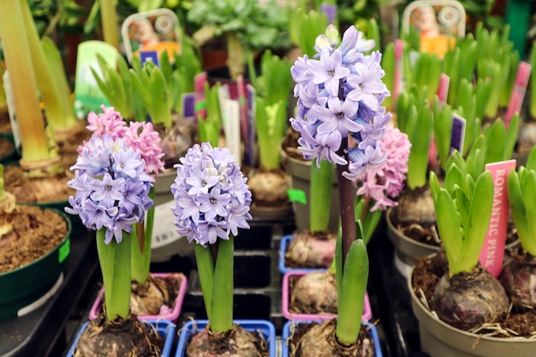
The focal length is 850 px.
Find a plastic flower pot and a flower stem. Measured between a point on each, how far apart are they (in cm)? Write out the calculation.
Plastic flower pot: at (163, 311), depth ≈ 79.2 cm
Flower stem: at (345, 205), depth ≈ 66.1 cm
Difference across the image ≈ 18.9 cm
Depth difference = 79.2 - 66.1 = 13.1 cm
Total distance = √(difference across the image² + depth difference²) = √(18.9² + 13.1²) = 23.0 cm
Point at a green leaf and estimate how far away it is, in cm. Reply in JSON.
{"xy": [352, 293], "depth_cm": 67.4}
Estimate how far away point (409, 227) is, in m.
0.865
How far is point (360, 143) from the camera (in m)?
0.624
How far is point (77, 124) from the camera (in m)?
1.039
